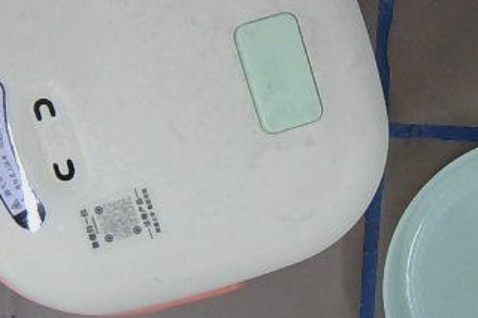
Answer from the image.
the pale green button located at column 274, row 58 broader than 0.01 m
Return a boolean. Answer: true
